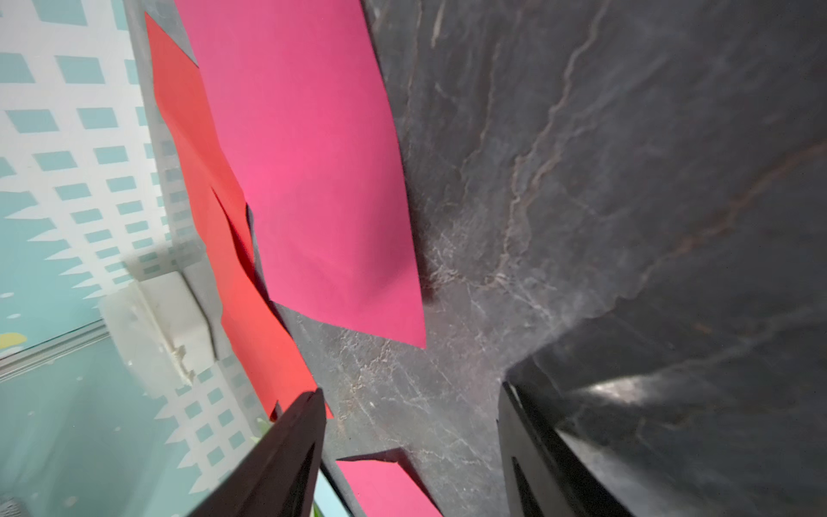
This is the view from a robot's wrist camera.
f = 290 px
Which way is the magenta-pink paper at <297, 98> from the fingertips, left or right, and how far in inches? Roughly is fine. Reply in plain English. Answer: That's 2 inches left.
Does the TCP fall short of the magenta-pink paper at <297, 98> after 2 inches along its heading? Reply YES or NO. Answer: YES
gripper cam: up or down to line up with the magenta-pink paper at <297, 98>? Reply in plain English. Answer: Up, as the camera sees it.
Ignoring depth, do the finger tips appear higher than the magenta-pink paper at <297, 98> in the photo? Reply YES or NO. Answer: NO.
